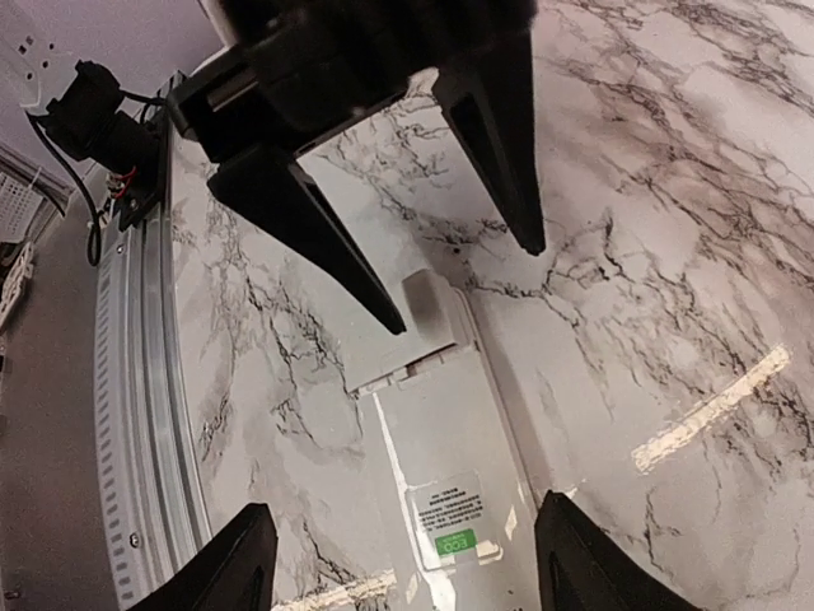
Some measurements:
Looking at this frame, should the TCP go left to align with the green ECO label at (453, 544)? no
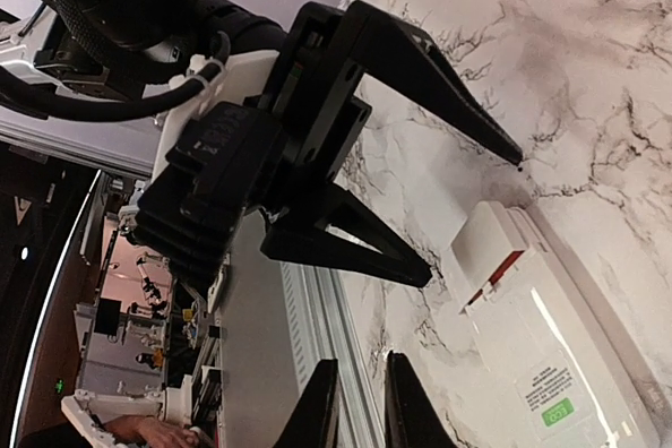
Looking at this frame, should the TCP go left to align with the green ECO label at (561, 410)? no
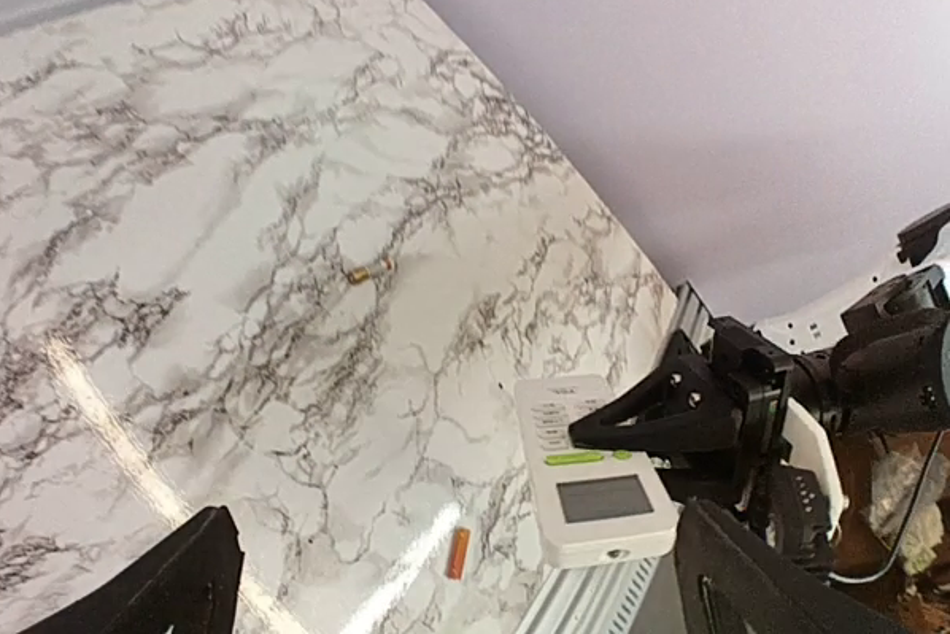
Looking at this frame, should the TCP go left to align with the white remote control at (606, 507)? no
